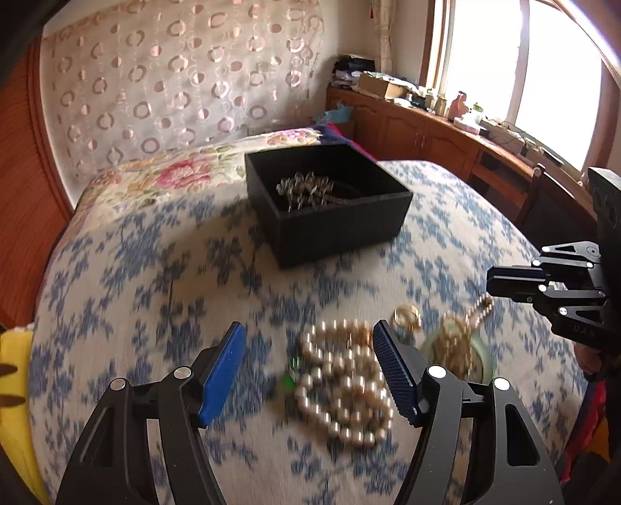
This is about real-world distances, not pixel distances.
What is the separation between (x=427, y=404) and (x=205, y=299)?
0.17 m

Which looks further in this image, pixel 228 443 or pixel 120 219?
pixel 120 219

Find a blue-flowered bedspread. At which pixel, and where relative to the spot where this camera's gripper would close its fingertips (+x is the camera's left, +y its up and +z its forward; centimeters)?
(163, 279), offset (13.1, 2.1, 5.5)

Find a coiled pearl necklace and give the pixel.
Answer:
(342, 392)

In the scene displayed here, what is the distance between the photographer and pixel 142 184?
85.6 centimetres

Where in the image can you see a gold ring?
(408,316)

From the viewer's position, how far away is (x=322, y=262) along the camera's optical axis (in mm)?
210

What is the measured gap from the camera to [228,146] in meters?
1.11

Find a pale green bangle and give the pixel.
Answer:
[458,349]

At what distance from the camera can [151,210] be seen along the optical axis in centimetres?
25.1

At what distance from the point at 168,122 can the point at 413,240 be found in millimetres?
1993

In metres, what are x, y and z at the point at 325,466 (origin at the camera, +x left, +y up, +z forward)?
(-0.009, -0.118, 0.103)

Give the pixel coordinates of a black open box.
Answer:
(330, 202)

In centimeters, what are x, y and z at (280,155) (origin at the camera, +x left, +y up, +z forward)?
(3.3, 12.1, 24.6)

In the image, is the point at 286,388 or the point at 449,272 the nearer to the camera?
the point at 286,388

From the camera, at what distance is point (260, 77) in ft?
4.84

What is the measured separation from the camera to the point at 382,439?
4.44 inches

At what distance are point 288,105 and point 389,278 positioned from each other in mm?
2092

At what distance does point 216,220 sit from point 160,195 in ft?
2.50

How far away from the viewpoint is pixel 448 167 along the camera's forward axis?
1146 millimetres

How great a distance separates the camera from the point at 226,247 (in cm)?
21.6

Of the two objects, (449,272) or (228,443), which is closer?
(228,443)
